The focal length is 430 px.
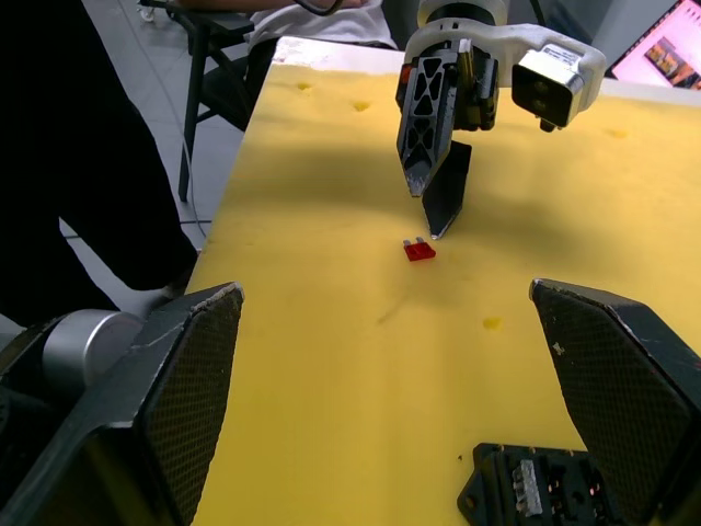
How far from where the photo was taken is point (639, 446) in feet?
0.218

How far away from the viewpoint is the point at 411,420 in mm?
213

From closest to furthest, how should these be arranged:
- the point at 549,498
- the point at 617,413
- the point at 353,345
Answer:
the point at 617,413 → the point at 549,498 → the point at 353,345

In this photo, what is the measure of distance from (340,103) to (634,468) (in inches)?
15.82

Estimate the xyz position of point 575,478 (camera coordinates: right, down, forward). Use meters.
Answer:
(0.091, 0.089, 0.174)

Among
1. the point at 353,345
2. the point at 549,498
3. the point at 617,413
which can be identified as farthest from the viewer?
the point at 353,345

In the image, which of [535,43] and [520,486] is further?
[535,43]

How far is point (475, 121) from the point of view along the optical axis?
0.883 feet

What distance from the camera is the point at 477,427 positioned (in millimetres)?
216

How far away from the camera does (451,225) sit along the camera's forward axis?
31.2 cm

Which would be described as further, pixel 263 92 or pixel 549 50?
pixel 263 92

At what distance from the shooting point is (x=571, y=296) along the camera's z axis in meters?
0.088

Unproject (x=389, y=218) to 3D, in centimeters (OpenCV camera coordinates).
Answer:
(2.6, -3.0, 30.9)

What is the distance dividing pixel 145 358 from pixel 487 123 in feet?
0.847

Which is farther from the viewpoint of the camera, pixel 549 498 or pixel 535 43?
pixel 535 43

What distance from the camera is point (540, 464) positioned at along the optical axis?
17.9cm

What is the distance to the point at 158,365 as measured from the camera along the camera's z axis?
2.49 inches

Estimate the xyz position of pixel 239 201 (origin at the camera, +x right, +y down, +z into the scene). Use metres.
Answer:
(-0.080, -0.042, 0.303)

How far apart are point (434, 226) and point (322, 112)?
181 millimetres

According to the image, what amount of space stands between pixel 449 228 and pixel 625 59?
3.046ft

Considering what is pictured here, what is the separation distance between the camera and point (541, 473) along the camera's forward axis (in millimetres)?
176

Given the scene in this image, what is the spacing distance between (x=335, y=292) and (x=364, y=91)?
10.48 inches

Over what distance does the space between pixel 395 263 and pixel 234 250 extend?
103mm
